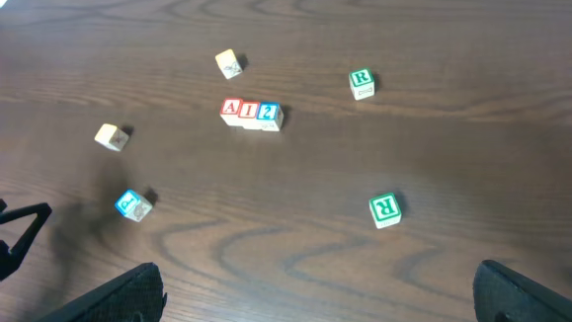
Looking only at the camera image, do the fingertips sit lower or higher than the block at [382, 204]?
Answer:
lower
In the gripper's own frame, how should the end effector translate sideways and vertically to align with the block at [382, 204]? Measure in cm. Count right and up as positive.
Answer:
8.0, -12.4
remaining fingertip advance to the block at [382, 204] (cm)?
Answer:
25.5
